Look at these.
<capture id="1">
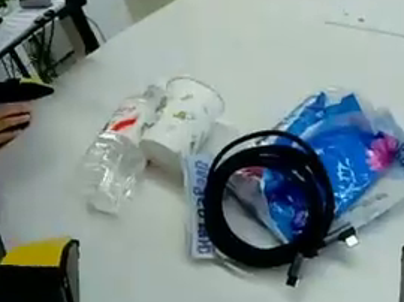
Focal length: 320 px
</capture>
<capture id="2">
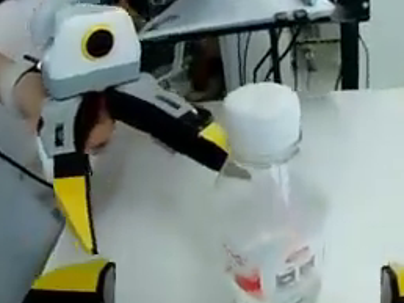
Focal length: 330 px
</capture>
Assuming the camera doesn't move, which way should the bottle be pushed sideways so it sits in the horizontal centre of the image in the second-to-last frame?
Right.
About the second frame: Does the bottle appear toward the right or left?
Right.
